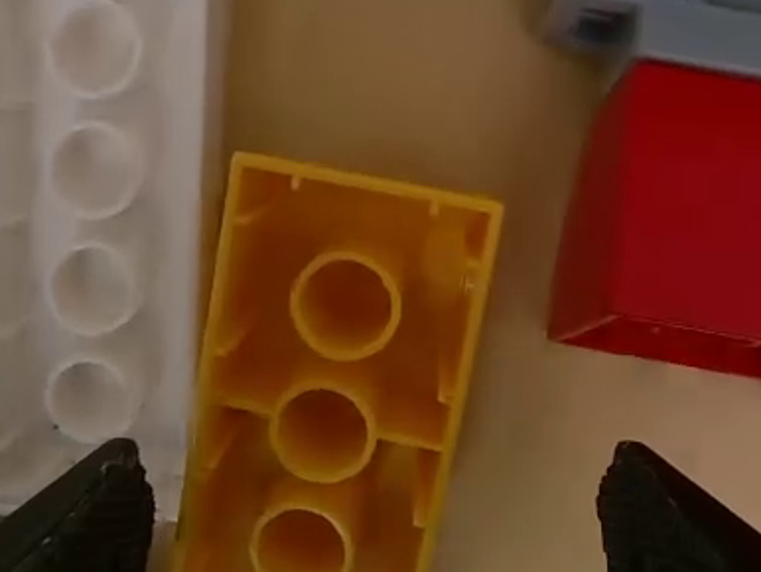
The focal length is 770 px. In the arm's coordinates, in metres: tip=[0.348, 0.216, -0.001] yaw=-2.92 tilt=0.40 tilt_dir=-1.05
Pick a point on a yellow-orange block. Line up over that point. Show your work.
Yellow-orange block: at (347, 296)
Where the gripper would land: (373, 478)
Error right in the image ≈ -0.004 m
Error up in the image ≈ 0.021 m
Image right, in the arm's axes = (cos(yaw), sin(yaw)) = (cos(-2.92), sin(-2.92)) = (-0.976, -0.220)
Image up, in the arm's axes = (-sin(yaw), cos(yaw)) = (0.220, -0.976)
Move = error right × image right + error up × image up = -0.004 × (-0.976, -0.220) + 0.021 × (0.220, -0.976) = (0.009, -0.020) m
Target = tip + move = (0.348, 0.216) + (0.009, -0.020) = (0.357, 0.196) m
Length of the move = √(0.009² + (-0.020)²) = 0.022 m
Lined up to begin with (within 0.02 m)? 0.022 ≥ 0.02, so no
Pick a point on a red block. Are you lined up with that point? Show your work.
Red block: at (742, 231)
Where the gripper would land: (373, 478)
Error right in the image ≈ 0.041 m
Error up in the image ≈ 0.032 m
Image right, in the arm's axes = (cos(yaw), sin(yaw)) = (cos(-2.92), sin(-2.92)) = (-0.976, -0.220)
Image up, in the arm's axes = (-sin(yaw), cos(yaw)) = (0.220, -0.976)
Move = error right × image right + error up × image up = 0.041 × (-0.976, -0.220) + 0.032 × (0.220, -0.976) = (-0.033, -0.040) m
Target = tip + move = (0.348, 0.216) + (-0.033, -0.040) = (0.315, 0.176) m
Length of the move = √((-0.033)² + (-0.040)²) = 0.052 m
Lined up (within 0.02 m)? 0.052 ≥ 0.02, so no
